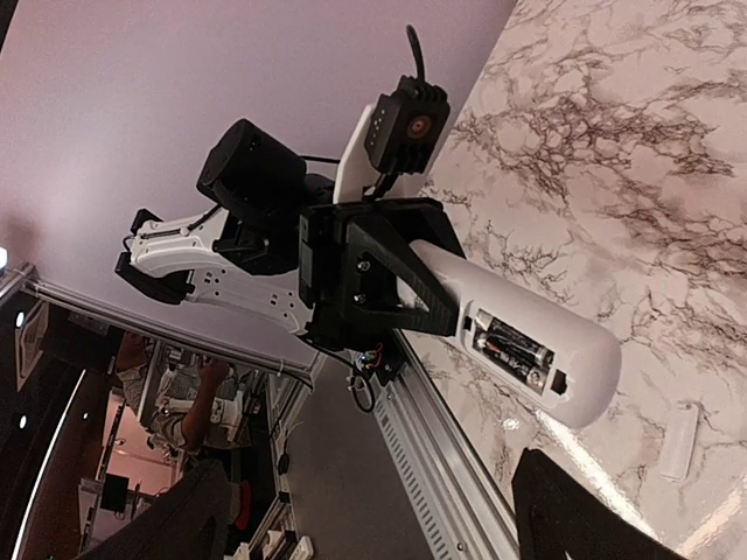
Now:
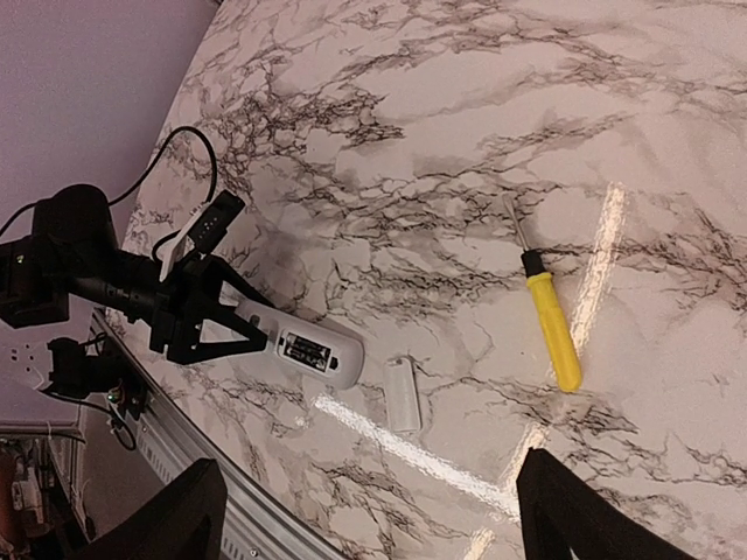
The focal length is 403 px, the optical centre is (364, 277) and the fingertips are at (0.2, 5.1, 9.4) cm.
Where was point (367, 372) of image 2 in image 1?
[653, 408]
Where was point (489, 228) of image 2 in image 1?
out of view
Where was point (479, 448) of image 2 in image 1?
[729, 515]
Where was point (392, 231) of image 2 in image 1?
[713, 272]
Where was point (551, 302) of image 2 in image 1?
out of view
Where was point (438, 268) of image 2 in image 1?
out of view
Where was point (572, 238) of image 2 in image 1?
out of view
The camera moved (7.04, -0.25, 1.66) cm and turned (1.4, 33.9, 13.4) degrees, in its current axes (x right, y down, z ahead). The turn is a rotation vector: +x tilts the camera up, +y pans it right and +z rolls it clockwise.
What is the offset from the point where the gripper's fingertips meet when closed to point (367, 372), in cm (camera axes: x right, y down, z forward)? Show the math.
Match in image 1: (653, 408)
Lens distortion: too large to triangulate
Estimated depth ≈ 33.5 cm
Right of the camera ≈ 0.2 cm
Down from the camera ≈ 8.1 cm
Offset = (right, down, depth) - fingertips = (0.2, 8.1, 33.5) - (0.2, 5.1, 9.4) = (0.0, 3.0, 24.1) cm
If I closed now, would that point be between the fingertips? no
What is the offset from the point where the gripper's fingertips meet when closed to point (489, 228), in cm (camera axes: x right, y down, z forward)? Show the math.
Match in image 1: out of view, so can't triangulate
Estimated depth ≈ 29.6 cm
Right of the camera ≈ 9.6 cm
Down from the camera ≈ -3.7 cm
Offset = (right, down, depth) - fingertips = (9.6, -3.7, 29.6) - (0.2, 5.1, 9.4) = (9.4, -8.8, 20.2) cm
If I closed now, would that point be between the fingertips? no
